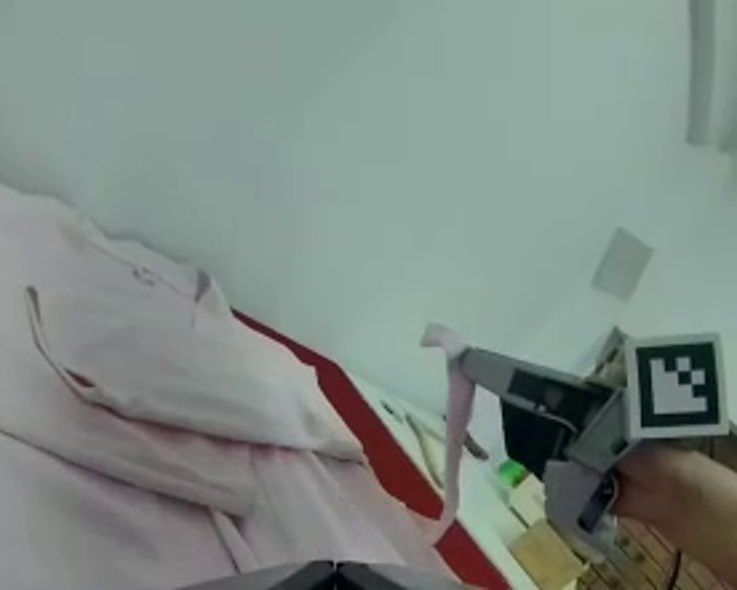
Prompt: How far away does pixel 156,89 sit from the point where this was shot? Answer in meters.
Response: ~0.392m

Prompt: Between pixel 76,284 and pixel 156,89, how far is it? Answer in meters.
Response: ~0.245m

Prompt: In this picture, how far from the camera is pixel 449,78? Answer in meters.
Response: ~0.610m

Prompt: Pixel 559,190: less than 0.7m from camera? (Y/N)
Response: N

